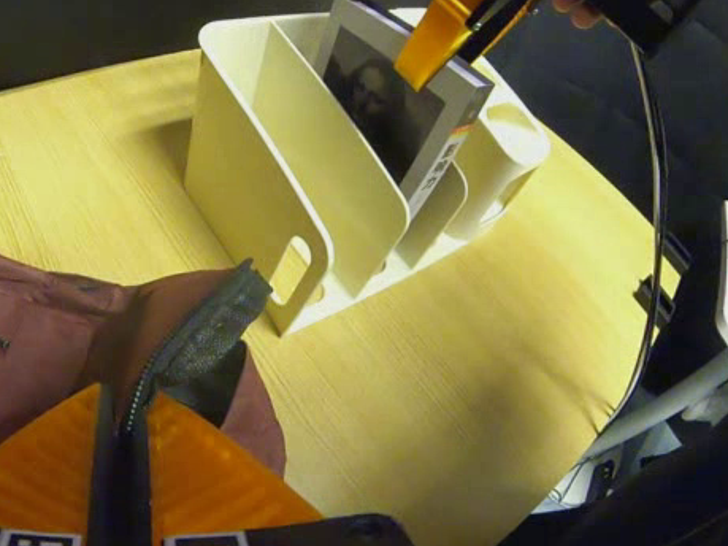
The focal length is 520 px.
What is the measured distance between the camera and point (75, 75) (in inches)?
20.52

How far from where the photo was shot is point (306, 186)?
0.491m

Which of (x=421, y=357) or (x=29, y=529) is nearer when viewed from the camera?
(x=29, y=529)

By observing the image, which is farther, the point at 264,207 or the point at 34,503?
the point at 264,207

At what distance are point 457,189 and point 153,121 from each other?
364 millimetres

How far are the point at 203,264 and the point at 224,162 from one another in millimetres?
112

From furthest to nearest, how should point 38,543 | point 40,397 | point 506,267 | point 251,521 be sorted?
point 506,267 → point 40,397 → point 251,521 → point 38,543

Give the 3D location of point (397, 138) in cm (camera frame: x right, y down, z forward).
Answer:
(3.4, -12.4, 42.7)

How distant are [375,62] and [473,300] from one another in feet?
1.009

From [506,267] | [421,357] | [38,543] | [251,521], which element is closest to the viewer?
[38,543]

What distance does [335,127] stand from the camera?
429mm

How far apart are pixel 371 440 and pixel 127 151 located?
0.424 meters

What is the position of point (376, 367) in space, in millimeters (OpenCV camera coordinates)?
(17, 98, 477)

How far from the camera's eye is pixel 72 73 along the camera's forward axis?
518mm

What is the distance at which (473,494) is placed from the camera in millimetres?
456

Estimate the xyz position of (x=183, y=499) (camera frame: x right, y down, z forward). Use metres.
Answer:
(-0.030, 0.053, 0.090)

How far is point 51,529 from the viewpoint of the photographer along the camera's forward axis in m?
0.069

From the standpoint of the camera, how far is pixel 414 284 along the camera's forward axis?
0.550m

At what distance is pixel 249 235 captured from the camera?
43.8cm

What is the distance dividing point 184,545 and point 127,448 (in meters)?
0.045

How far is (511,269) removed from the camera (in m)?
0.633

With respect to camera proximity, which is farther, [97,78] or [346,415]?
[97,78]

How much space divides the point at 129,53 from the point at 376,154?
1.167 ft
